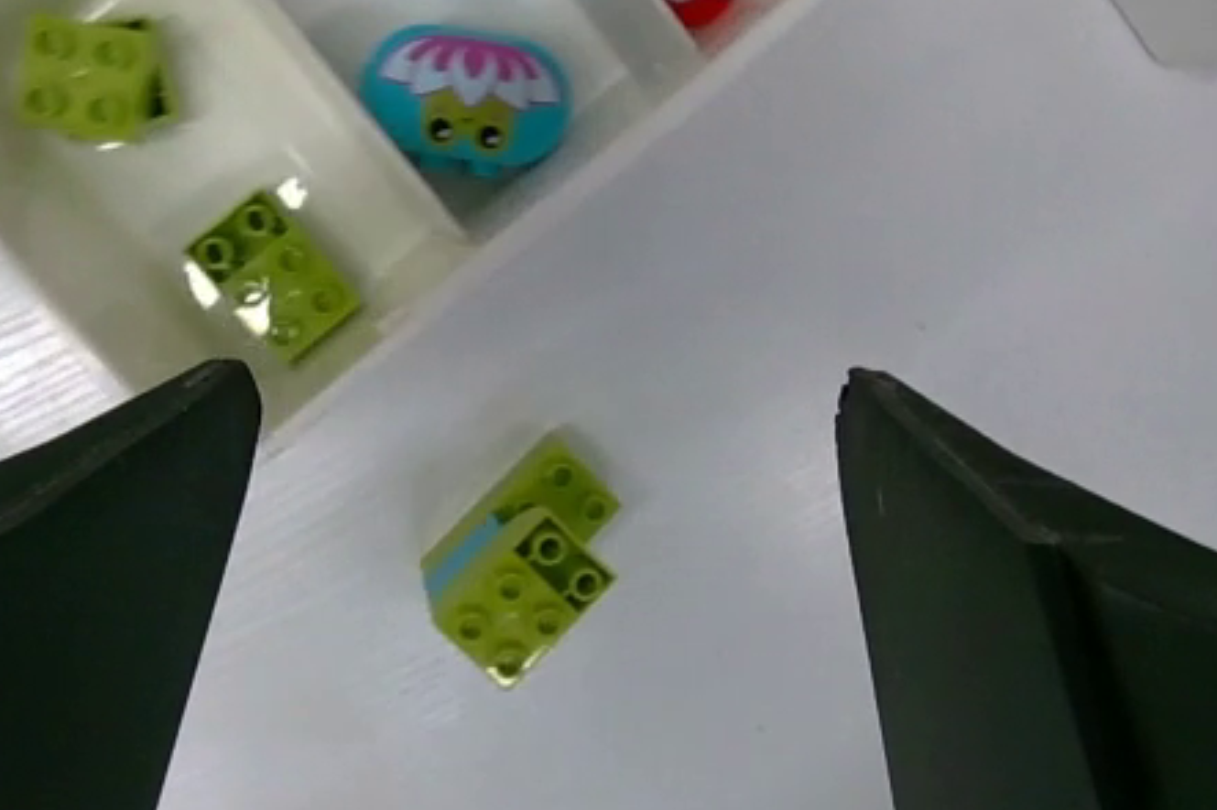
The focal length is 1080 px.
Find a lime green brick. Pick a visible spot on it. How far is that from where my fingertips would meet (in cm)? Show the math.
Where the fingertips would meet: at (530, 391), depth: about 14.9 cm
Lime green brick: at (534, 577), depth: about 32.0 cm
Forward = object depth - fingertip depth = 32.0 - 14.9 = 17.1 cm
Right of the fingertips: about -0.6 cm
Down from the fingertips: about 7.4 cm
Straight-line distance = sqrt(forward^2 + right^2 + down^2) = sqrt(17.1^2 + (-0.6)^2 + 7.4^2) = 18.6 cm
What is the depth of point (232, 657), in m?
0.357
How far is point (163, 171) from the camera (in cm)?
34.0
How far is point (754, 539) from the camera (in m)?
0.394
